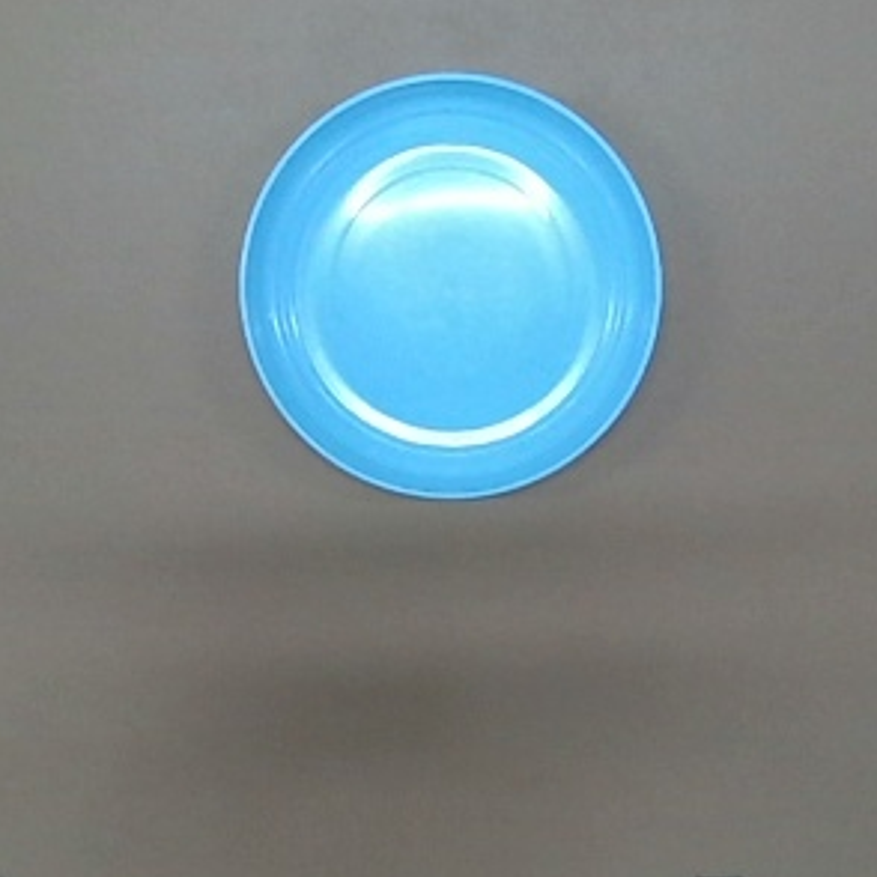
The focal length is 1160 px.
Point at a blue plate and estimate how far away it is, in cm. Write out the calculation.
Pixel: (454, 263)
Edge pixels: (451, 76), (451, 496)
Apparent size = 496 - 76 = 420 px
Actual size ≈ 19.6 cm
Distance from the camera = focal length · actual size / apparent size = 1160 · 19.6 / 420 = 54.1 cm
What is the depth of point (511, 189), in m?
0.547
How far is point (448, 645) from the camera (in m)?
0.591
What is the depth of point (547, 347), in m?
0.558
